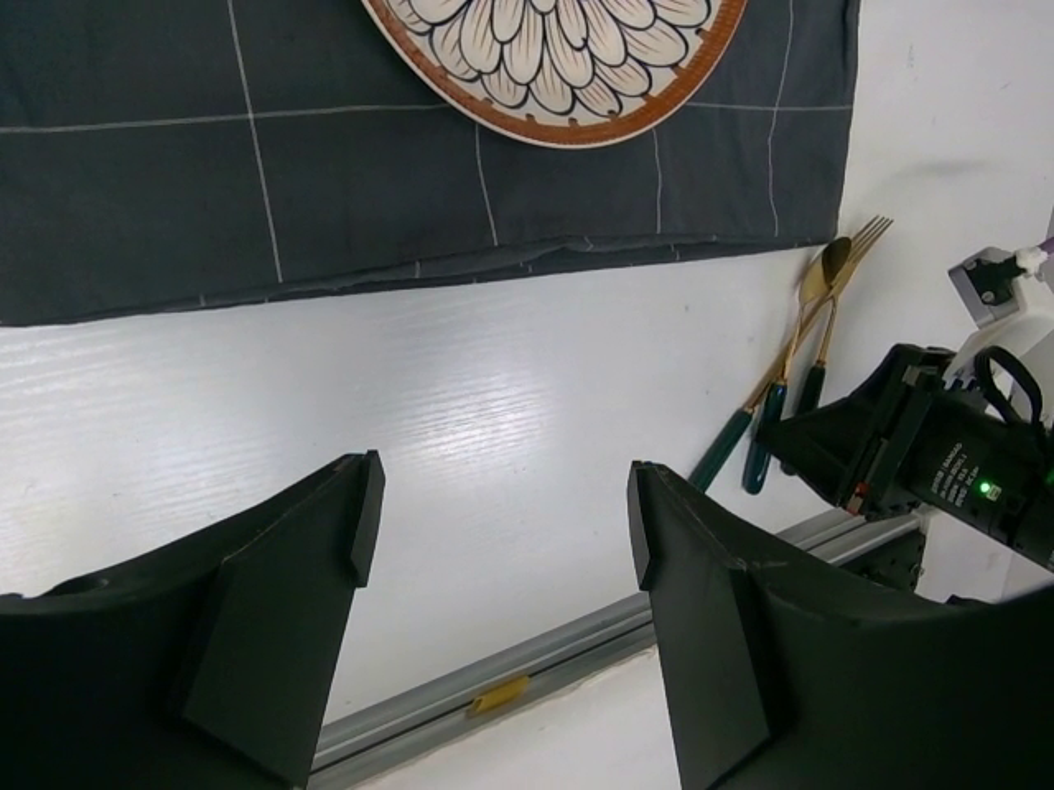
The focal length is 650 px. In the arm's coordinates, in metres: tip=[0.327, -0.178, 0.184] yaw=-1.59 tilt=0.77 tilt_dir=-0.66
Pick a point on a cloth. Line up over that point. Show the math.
Cloth: at (167, 183)
Going straight down, the gripper lands at: (325, 342)
Gap right in the image ~ -0.055 m
Gap up in the image ~ 0.067 m
Image right, in the arm's axes = (cos(yaw), sin(yaw)) = (cos(-1.59), sin(-1.59)) = (-0.019, -1.000)
Image up, in the arm's axes = (-sin(yaw), cos(yaw)) = (1.000, -0.019)
Move = gap right * image right + gap up * image up = -0.055 * (-0.019, -1.000) + 0.067 * (1.000, -0.019) = (0.068, 0.054) m
New position = tip + move = (0.327, -0.178) + (0.068, 0.054) = (0.395, -0.124) m
Length of the move = sqrt(0.068**2 + 0.054**2) = 0.087 m
Lined up already (within 0.02 m)? 0.087 >= 0.02, so no
